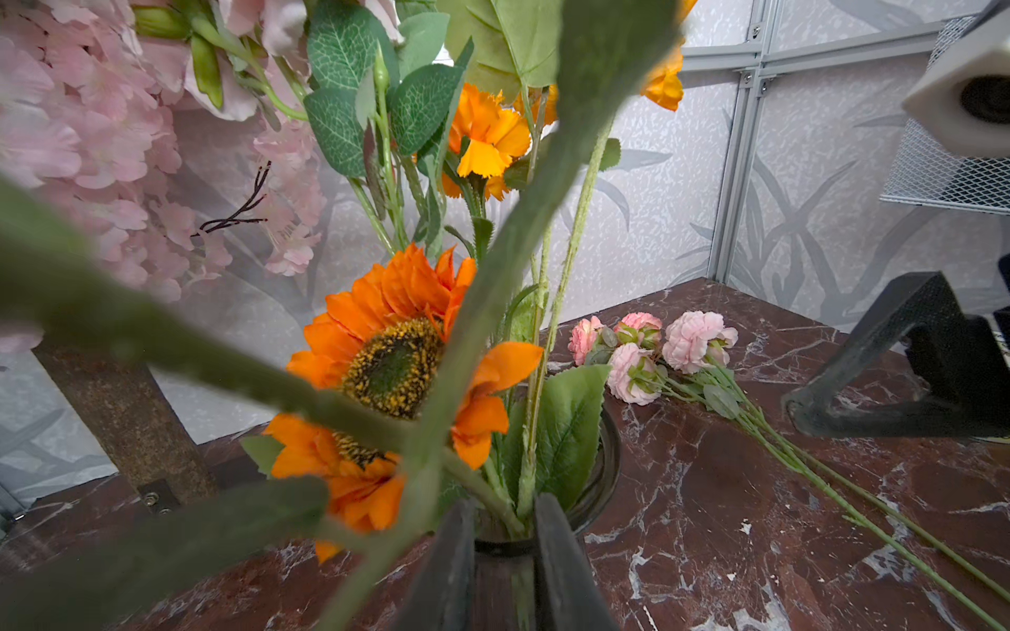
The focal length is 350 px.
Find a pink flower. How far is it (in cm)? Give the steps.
Pixel: (699, 336)
Edges: (693, 372), (707, 312)
Size in pixels = √((707 - 693)² + (372 - 312)²) = 62 px
True size ≈ 6.9 cm
Depth = focal length × true size / size in pixels = 350 × 6.9 / 62 = 39.0 cm
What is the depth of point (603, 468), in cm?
15.0
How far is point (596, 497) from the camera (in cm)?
13.7
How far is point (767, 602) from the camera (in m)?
0.28
